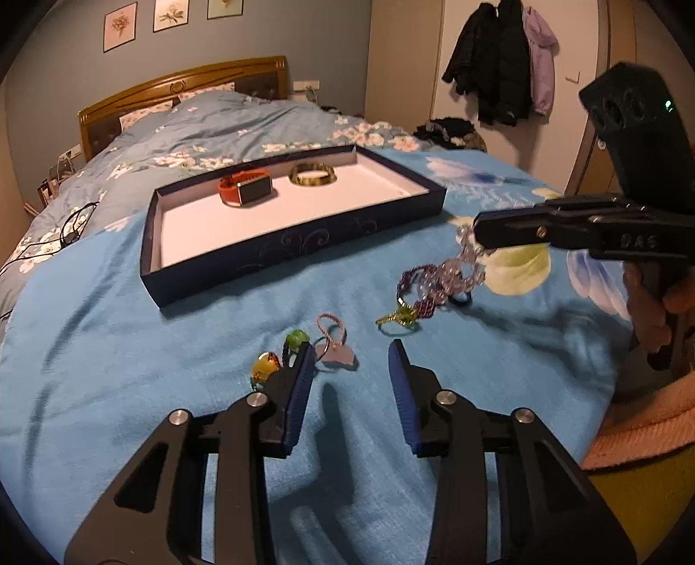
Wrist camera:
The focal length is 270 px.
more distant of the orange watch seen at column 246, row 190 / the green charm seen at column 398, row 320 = orange watch
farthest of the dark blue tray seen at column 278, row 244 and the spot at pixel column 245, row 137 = spot at pixel column 245, row 137
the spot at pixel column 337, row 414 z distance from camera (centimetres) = 12.4
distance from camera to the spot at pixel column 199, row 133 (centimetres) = 83.3
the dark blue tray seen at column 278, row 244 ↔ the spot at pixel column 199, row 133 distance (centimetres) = 101.7
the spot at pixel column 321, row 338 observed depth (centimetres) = 15.9
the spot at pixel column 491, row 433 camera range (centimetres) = 6.1
